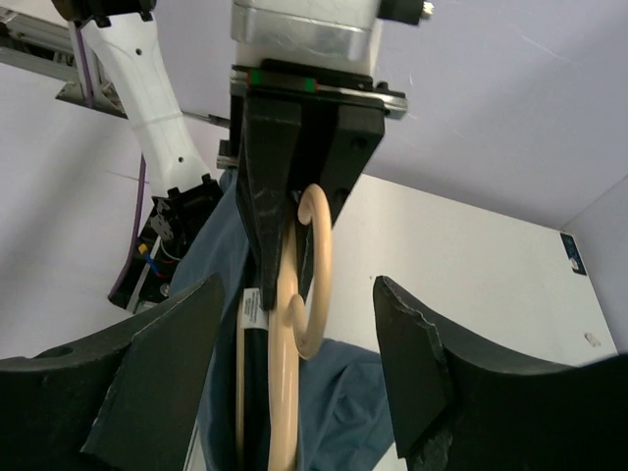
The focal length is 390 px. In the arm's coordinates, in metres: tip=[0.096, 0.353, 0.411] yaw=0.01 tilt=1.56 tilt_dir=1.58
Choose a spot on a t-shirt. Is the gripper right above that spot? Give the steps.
T-shirt: pixel (368, 392)
Where the gripper would land: (265, 351)
Error right in the picture ~ 0.186 m
Error up in the picture ~ 0.084 m (measured in the arm's xy plane; from this camera angle, the point appears below the landing spot)
Picture right, in the arm's axes = (cos(yaw), sin(yaw)) = (cos(0.01), sin(0.01)) = (1.000, 0.010)
Picture up, in the arm's axes = (-sin(yaw), cos(yaw)) = (-0.010, 1.000)
Move = error right * picture right + error up * picture up = 0.186 * (1.000, 0.010) + 0.084 * (-0.010, 1.000) = (0.185, 0.086) m
Goal = tip + move = (0.096, 0.353) + (0.185, 0.086) = (0.281, 0.439) m
Distance to move = sqrt(0.185**2 + 0.086**2) = 0.204 m
Lined up (within 0.02 m)? 0.204 >= 0.02, so no
